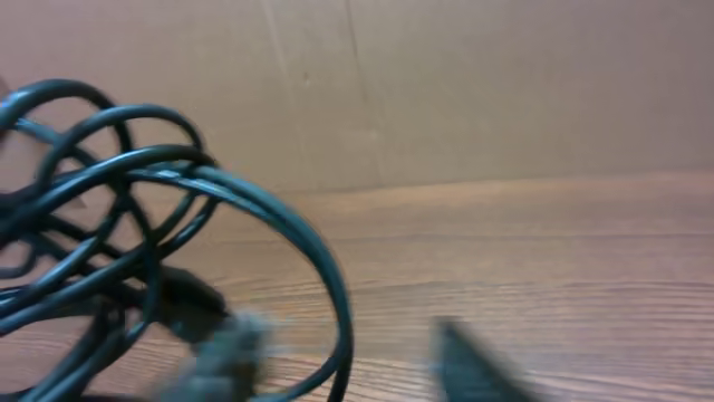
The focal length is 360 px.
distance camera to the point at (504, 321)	15.6 in
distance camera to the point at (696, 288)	15.0 in
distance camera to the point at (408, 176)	27.0 in
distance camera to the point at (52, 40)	28.2 in
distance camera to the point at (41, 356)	19.7 in
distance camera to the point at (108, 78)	28.8 in
